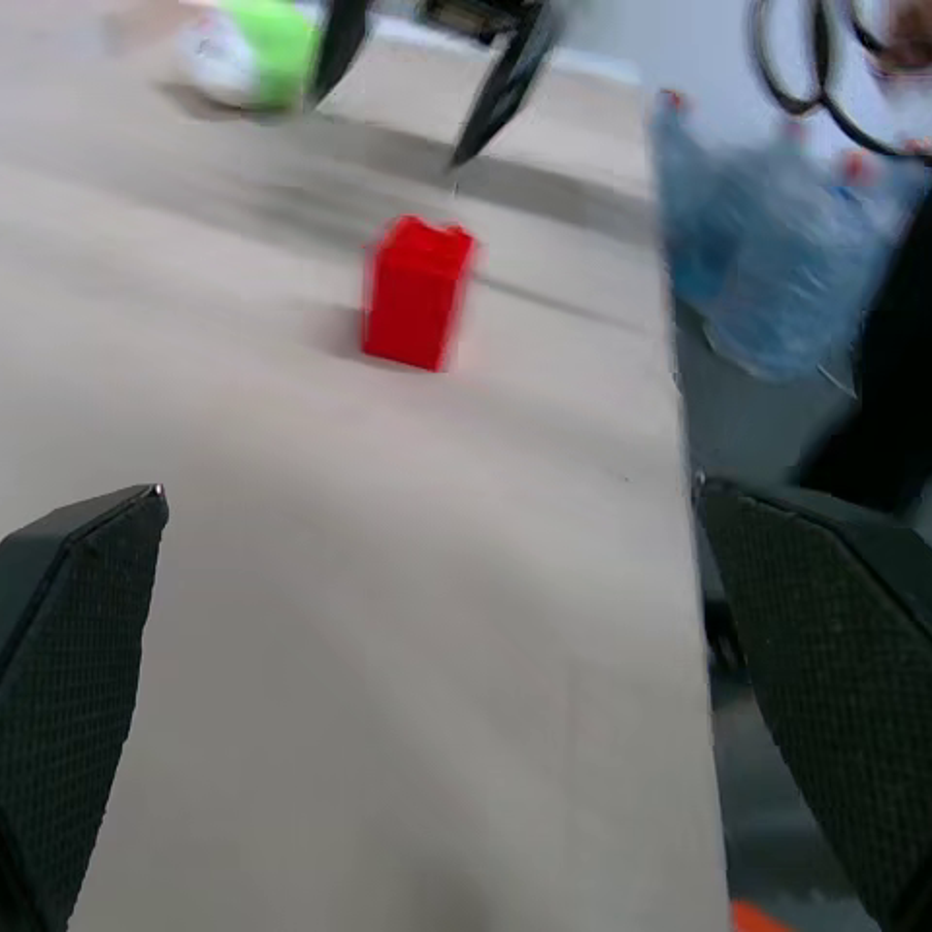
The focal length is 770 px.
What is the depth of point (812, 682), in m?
0.076
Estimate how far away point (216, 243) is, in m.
0.315
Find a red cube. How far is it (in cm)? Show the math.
Location: (414, 290)
Opposite edges: (397, 361), (432, 224)
Apparent size = sqrt((432 - 397)^2 + (361 - 224)^2) = 141 px
Physical size ≈ 4.7 cm
Distance = focal length * physical size / apparent size = 770 * 4.7 / 141 = 25.7 cm
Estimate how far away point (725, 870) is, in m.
0.147
